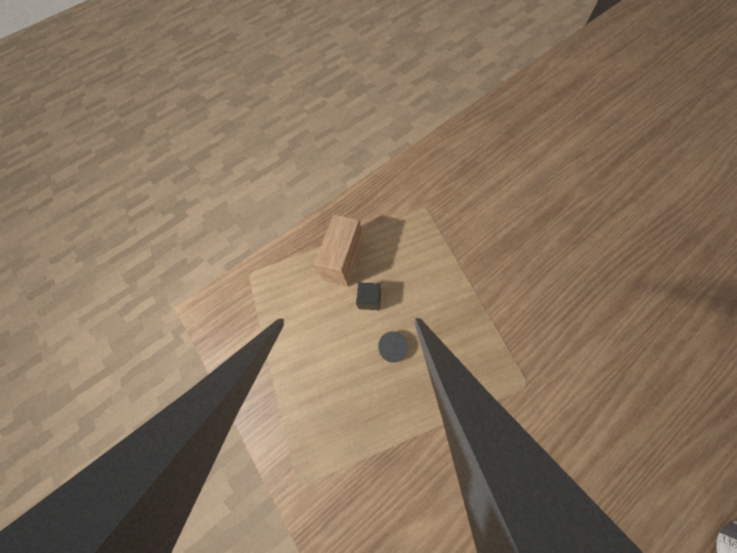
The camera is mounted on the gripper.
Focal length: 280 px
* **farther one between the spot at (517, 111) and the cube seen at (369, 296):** The spot at (517, 111)
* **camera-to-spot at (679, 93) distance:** 50.0 centimetres
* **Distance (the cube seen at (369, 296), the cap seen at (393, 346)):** 7.2 centimetres
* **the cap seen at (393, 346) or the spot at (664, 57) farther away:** The spot at (664, 57)
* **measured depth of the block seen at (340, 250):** 36.8 centimetres
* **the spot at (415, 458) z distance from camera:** 32.5 centimetres
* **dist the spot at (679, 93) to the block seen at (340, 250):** 67.2 centimetres
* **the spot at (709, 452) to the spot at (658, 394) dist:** 6.5 centimetres
